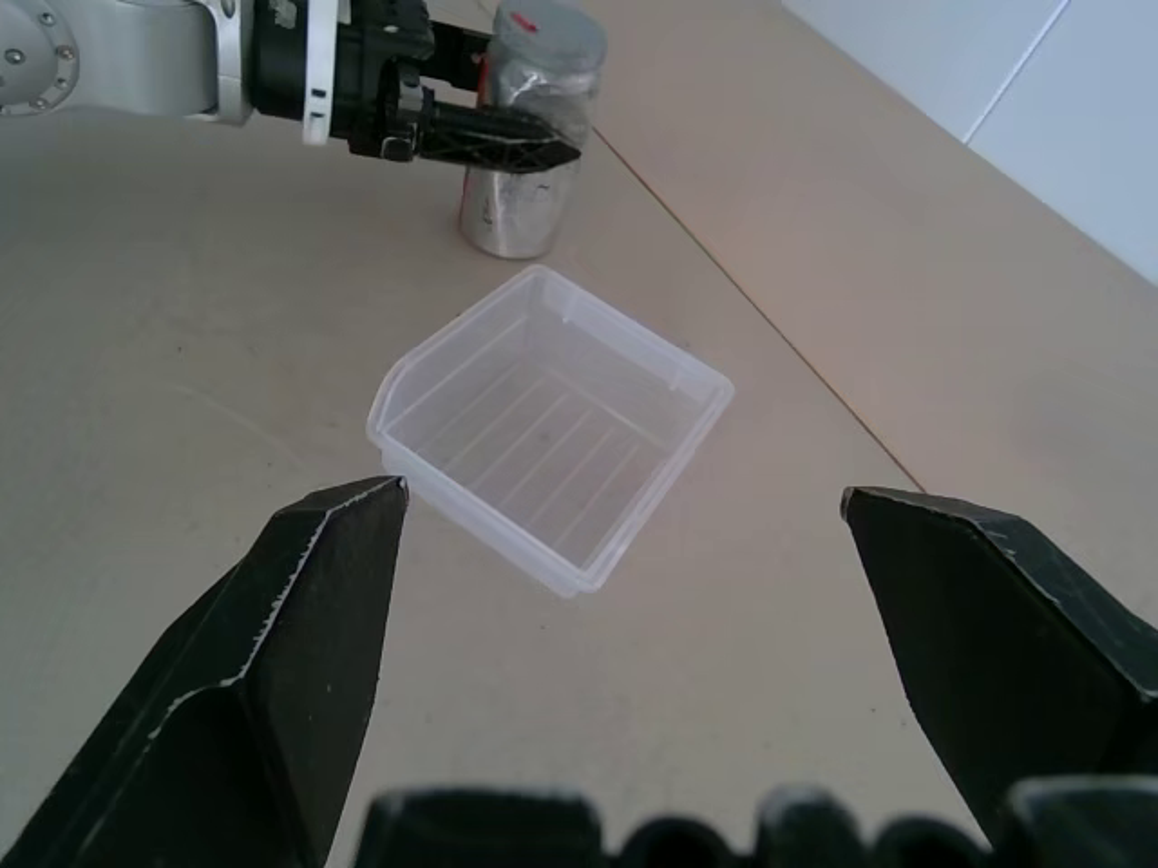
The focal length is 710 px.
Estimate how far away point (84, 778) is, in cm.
5.4
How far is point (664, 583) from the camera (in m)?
0.289
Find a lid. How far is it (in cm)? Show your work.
Position in the image: (552, 35)
Opposite edges: (494, 36), (605, 36)
Size in the image = 605 − 494 = 111 px
Physical size ≈ 5.2 cm
Distance from the camera = focal length × physical size ÷ size in the image = 710 × 5.2 ÷ 111 = 33.3 cm
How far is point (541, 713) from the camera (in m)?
0.245
